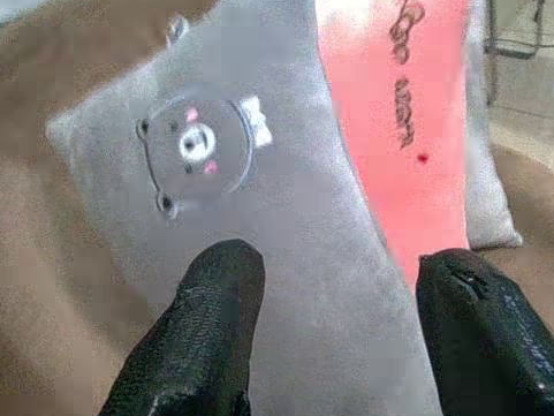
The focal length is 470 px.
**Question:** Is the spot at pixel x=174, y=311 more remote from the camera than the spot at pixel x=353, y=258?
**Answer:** No

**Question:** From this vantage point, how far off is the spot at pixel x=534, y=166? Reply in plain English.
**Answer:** Maybe 76.8 centimeters.

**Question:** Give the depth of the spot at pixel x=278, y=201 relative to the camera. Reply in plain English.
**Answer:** Somewhere near 32.1 centimeters.

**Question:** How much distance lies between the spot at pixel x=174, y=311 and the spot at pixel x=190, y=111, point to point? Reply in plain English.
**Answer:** roughly 26.0 centimeters

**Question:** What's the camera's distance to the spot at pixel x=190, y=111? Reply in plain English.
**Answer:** Depth: 31.6 centimeters.

